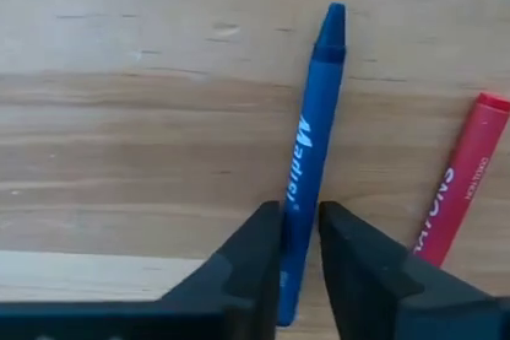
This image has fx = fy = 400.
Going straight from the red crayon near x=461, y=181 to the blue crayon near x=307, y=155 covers 3.9 centimetres.
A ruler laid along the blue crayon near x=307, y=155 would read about 8.4 centimetres.
